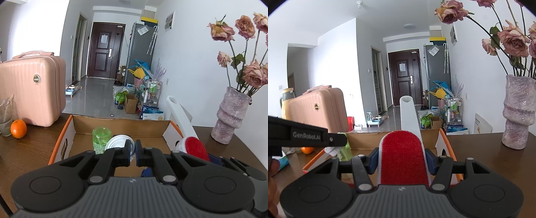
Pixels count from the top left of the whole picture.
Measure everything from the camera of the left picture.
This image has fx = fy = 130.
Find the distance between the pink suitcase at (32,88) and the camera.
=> around 28 cm
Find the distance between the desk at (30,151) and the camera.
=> around 26 cm
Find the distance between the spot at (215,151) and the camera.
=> around 40 cm
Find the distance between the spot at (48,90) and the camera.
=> around 30 cm
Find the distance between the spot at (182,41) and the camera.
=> around 133 cm
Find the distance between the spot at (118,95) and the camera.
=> around 248 cm
